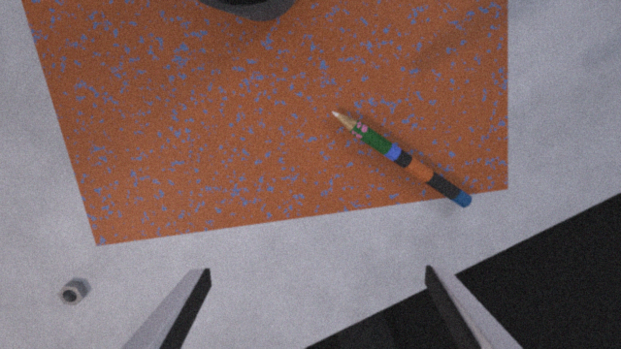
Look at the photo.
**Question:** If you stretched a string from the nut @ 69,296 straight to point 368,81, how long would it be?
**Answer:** 11.2 inches.

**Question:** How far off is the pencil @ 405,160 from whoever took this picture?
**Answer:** 9.7 inches.

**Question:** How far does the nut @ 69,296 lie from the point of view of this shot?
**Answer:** 10.7 inches.

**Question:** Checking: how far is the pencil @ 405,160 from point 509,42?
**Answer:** 4.3 inches.

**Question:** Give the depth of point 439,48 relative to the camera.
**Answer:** 9.5 inches.

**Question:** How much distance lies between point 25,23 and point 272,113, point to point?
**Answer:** 6.8 inches.

